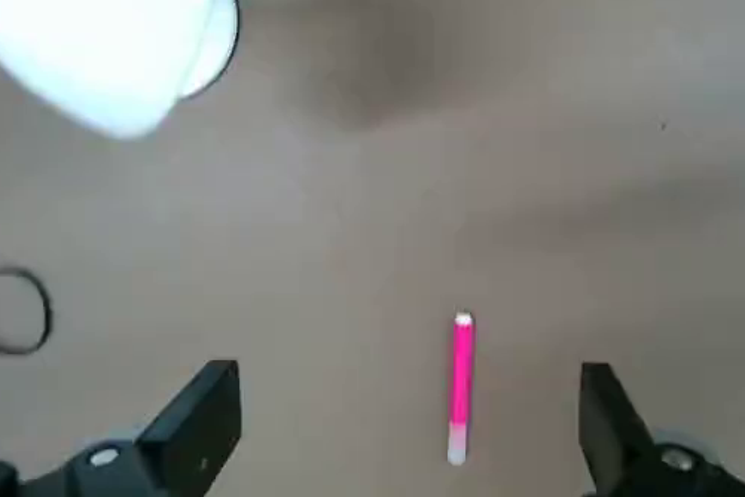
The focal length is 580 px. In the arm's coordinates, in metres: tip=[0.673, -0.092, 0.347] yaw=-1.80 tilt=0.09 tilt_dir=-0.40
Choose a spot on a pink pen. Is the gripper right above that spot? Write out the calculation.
Pink pen: pixel (461, 390)
Going straight down, the gripper lands at: (435, 228)
Gap right in the picture ≈ 0.023 m
Gap up in the picture ≈ -0.140 m
Picture right, in the arm's axes = (cos(yaw), sin(yaw)) = (cos(-1.80), sin(-1.80)) = (-0.227, -0.974)
Picture up, in the arm's axes = (-sin(yaw), cos(yaw)) = (0.974, -0.227)
Move = gap right × picture right + gap up × picture up = 0.023 × (-0.227, -0.974) + (-0.140) × (0.974, -0.227) = (-0.142, 0.009) m
New position = tip + move = (0.673, -0.092) + (-0.142, 0.009) = (0.531, -0.083) m
Distance to move = √((-0.142)² + 0.009²) = 0.142 m
Lined up (within 0.02 m)? 0.142 ≥ 0.02, so no
